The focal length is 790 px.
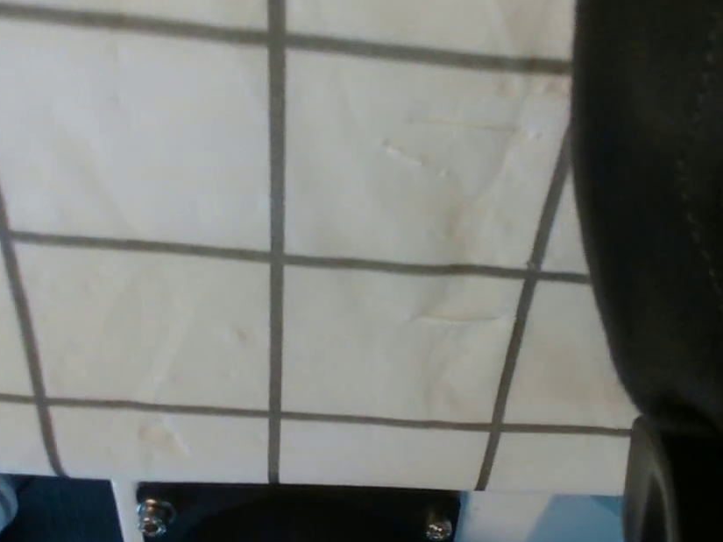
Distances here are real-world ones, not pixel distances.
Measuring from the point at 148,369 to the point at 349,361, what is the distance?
0.137 ft

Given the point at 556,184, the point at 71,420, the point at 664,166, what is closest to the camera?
the point at 664,166

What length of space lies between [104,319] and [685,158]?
112mm

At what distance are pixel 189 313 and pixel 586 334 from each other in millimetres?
79

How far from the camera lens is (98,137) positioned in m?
0.14

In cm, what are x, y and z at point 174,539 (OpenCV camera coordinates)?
(-4.7, 6.7, 20.3)

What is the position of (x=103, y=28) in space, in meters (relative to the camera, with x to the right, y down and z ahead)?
(-0.039, -0.037, 0.123)

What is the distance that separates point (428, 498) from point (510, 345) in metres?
0.05

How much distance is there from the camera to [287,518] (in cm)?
19.6

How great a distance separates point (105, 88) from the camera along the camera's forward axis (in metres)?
0.13

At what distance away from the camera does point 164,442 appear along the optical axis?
7.12 inches

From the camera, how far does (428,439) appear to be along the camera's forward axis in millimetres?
177

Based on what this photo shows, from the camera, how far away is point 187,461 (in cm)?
18.4

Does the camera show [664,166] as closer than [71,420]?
Yes

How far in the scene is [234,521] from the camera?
198 millimetres

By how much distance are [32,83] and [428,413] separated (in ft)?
0.33

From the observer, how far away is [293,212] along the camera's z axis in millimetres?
142

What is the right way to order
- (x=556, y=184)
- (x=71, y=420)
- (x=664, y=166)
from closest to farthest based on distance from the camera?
(x=664, y=166) → (x=556, y=184) → (x=71, y=420)

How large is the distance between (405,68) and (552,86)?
2.4 cm

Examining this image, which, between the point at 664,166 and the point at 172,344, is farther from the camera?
the point at 172,344

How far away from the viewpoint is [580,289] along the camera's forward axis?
0.491 ft

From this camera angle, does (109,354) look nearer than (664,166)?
No

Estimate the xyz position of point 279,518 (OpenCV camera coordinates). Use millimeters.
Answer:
(-20, 61, 196)
